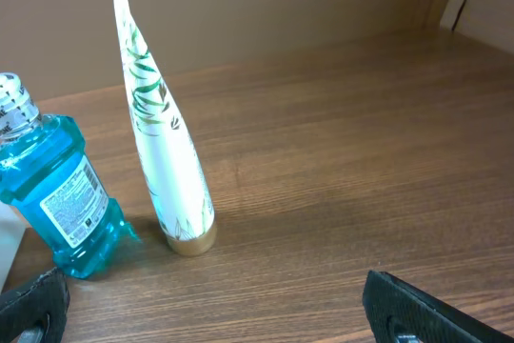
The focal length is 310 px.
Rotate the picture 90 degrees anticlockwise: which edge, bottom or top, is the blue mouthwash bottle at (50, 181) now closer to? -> bottom
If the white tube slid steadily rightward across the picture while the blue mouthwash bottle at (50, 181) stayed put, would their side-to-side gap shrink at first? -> no
